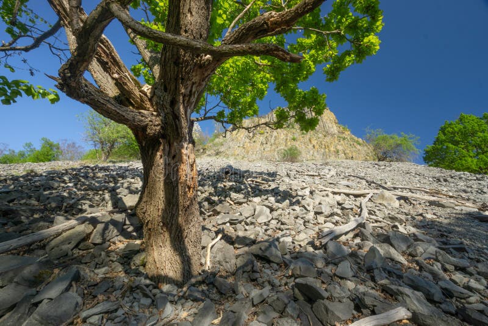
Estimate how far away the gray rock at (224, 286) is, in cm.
260.5
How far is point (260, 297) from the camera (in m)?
2.34
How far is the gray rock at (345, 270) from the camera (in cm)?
265.6
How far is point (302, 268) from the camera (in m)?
2.68
